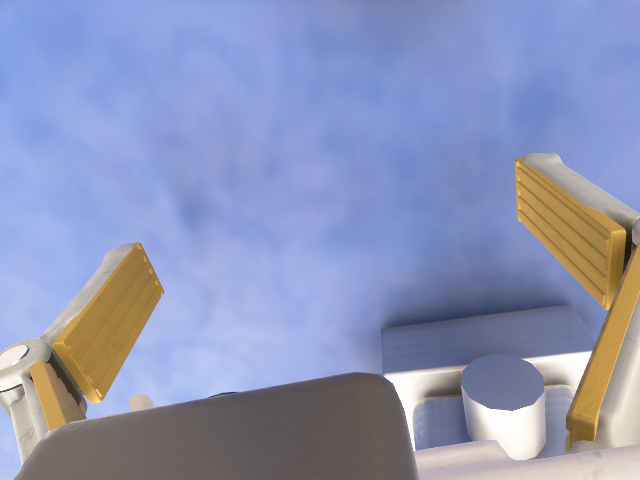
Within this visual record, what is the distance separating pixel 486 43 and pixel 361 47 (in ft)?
0.15

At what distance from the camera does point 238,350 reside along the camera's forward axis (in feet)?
0.81

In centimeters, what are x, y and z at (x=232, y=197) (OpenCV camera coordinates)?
(-4.0, -1.9, 20.7)

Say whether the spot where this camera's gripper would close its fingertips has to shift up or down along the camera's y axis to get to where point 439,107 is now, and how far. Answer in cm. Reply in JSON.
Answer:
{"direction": "up", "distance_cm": 4.9}

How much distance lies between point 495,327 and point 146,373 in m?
0.19

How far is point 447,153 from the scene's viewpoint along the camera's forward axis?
0.619 feet

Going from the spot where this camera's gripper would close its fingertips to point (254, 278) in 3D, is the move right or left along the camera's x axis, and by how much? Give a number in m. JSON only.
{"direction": "left", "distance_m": 0.035}

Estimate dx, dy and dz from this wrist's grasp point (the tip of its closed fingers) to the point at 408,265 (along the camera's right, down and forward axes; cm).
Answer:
(3.9, 1.5, 4.1)

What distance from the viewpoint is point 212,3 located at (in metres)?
0.17

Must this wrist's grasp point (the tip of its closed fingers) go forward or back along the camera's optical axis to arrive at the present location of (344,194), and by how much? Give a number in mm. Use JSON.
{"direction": "forward", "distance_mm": 28}

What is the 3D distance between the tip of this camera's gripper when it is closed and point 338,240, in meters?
0.04

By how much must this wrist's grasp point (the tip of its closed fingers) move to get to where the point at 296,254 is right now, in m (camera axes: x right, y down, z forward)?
(-0.014, 0.010, 0.044)

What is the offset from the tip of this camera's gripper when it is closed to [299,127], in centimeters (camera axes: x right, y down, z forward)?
(-1.1, -4.3, 1.7)

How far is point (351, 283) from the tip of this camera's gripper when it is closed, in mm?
55

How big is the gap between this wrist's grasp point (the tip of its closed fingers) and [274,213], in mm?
43

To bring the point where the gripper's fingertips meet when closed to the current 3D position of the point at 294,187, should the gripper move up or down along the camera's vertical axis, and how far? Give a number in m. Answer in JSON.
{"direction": "up", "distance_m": 0.020}

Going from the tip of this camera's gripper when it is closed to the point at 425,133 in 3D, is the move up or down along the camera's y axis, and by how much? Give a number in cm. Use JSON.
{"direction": "up", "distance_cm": 4.0}

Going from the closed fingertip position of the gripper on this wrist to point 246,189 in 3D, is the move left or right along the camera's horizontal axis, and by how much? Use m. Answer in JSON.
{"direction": "left", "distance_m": 0.035}

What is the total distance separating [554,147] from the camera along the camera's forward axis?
183mm

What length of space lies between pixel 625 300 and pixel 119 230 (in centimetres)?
20.4
